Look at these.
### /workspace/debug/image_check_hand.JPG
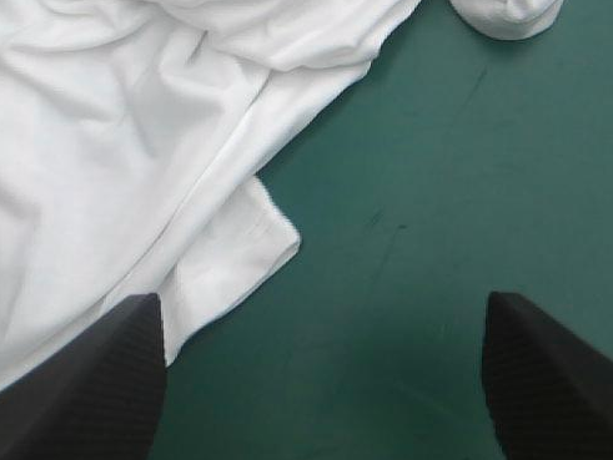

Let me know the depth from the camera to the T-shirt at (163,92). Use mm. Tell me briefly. Somewhere near 311 millimeters.
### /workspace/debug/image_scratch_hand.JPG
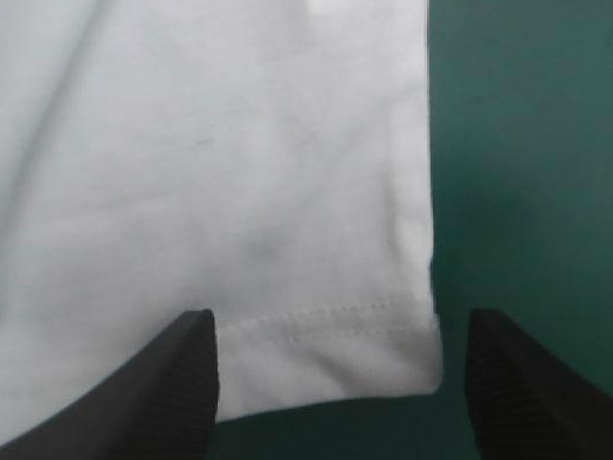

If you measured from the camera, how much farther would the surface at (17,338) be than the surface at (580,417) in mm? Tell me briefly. Depth difference is 65 millimeters.
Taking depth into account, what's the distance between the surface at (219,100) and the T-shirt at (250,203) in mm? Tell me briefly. roughly 24 millimeters
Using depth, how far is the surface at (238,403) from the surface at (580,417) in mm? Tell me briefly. Approximately 87 millimeters.
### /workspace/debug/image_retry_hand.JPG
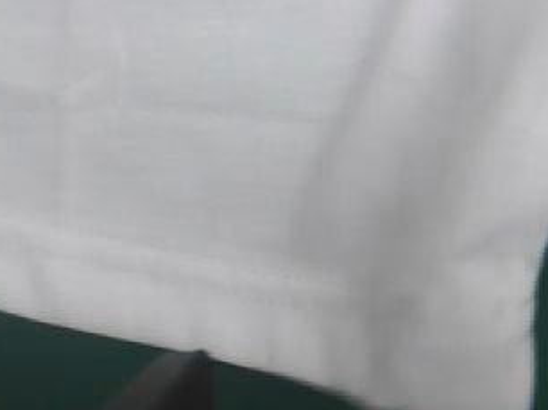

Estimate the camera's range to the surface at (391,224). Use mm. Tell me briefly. It's about 186 millimeters away.
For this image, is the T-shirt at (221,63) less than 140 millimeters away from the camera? No.
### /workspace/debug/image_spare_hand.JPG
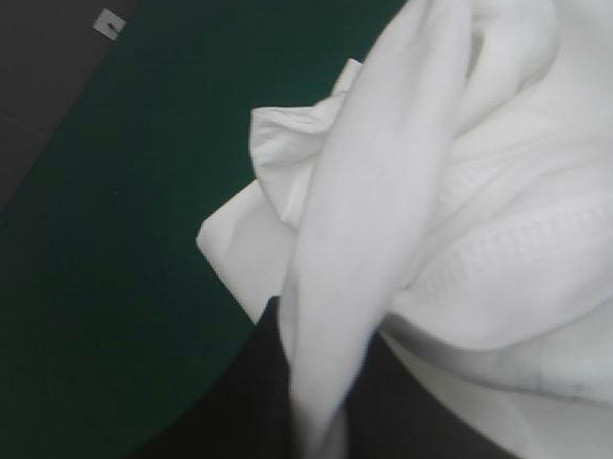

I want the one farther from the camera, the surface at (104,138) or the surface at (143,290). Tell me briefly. The surface at (104,138) is further away.
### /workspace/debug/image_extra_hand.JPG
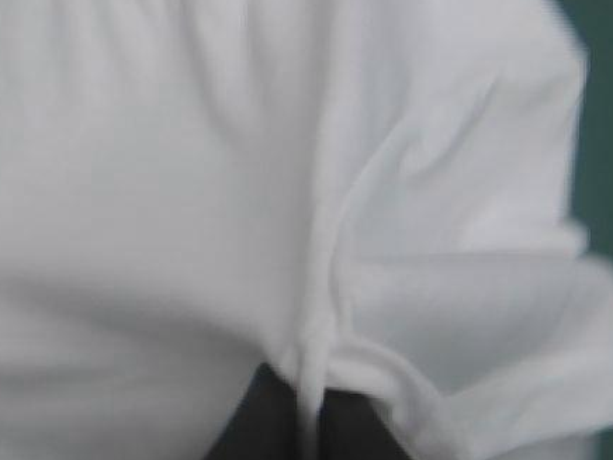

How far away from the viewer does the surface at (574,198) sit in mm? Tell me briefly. Approximately 277 millimeters.
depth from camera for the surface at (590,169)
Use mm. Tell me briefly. It's 278 millimeters away.
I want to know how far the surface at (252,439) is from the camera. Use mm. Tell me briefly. It's 91 millimeters away.
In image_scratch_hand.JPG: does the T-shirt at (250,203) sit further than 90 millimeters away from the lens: Yes.
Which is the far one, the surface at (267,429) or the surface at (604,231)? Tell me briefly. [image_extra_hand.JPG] The farther one is the surface at (604,231).
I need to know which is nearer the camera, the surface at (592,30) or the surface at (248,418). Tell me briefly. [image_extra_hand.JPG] The surface at (248,418), by the look of it.
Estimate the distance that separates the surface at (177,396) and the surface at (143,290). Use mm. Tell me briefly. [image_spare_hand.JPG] The distance is about 88 millimeters.
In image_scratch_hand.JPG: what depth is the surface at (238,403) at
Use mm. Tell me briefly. It's about 146 millimeters away.
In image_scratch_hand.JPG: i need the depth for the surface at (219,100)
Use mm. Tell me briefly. Its depth is about 126 millimeters.
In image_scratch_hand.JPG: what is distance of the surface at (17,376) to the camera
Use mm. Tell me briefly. That's 147 millimeters.
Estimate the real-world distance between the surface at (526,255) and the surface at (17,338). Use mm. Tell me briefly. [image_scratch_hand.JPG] Looks like 123 millimeters.
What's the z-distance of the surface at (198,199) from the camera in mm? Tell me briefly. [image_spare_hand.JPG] I'd estimate 387 millimeters.
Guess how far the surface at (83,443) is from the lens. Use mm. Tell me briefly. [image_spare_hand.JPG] About 381 millimeters from the camera.
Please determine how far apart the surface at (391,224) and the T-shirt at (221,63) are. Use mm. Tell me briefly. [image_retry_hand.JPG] I get 49 millimeters.
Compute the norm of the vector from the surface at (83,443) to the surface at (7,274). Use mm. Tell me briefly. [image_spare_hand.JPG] About 226 millimeters.
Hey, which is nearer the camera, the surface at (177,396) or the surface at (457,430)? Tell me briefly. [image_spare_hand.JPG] The closer one is the surface at (457,430).
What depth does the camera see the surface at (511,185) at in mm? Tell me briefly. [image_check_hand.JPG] About 288 millimeters from the camera.
